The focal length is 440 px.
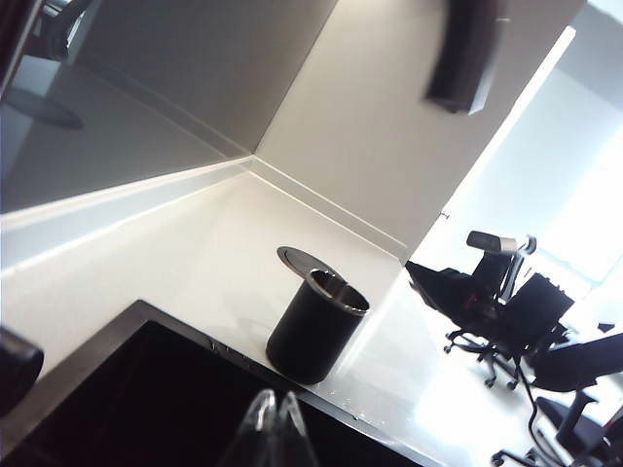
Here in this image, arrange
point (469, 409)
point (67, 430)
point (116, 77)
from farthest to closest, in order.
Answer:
point (469, 409) → point (116, 77) → point (67, 430)

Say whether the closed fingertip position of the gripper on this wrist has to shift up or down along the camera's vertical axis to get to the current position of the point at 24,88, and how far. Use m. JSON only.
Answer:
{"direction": "up", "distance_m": 0.156}

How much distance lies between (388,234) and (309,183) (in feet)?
1.005

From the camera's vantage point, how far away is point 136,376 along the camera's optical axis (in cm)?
43.4

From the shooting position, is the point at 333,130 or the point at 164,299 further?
the point at 333,130

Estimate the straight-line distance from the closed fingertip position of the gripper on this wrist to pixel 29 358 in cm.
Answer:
19.3

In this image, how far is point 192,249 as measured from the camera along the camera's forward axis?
68.6 cm

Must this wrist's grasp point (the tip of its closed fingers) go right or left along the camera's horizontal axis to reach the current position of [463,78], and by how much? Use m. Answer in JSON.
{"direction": "right", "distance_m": 0.069}

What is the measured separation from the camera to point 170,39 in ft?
1.790

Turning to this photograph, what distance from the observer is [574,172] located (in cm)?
350.6

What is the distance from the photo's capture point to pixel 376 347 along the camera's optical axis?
2.359 ft

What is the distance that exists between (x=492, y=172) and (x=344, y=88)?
257.3 centimetres

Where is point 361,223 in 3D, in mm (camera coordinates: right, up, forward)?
(134, 37, 1419)

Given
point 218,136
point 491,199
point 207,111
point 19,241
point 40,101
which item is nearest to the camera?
point 40,101

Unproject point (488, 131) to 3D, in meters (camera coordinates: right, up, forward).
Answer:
(0.504, 0.308, 1.328)

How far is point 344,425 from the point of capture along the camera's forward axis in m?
0.484

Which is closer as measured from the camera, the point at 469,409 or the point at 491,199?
the point at 469,409

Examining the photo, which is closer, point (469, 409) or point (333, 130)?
point (469, 409)

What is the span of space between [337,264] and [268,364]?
532 millimetres

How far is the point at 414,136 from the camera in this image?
4.436 ft

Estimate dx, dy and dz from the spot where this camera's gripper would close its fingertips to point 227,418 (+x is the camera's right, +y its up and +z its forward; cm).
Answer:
(-8.6, -15.3, 36.4)

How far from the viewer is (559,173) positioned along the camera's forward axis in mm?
3514

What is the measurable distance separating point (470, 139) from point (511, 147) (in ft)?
8.039

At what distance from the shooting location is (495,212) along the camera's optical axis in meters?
3.609

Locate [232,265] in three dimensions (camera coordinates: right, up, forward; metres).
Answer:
(-0.142, -0.049, 0.715)

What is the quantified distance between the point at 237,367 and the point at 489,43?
39.8 centimetres

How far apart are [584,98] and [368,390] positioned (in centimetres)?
366.1
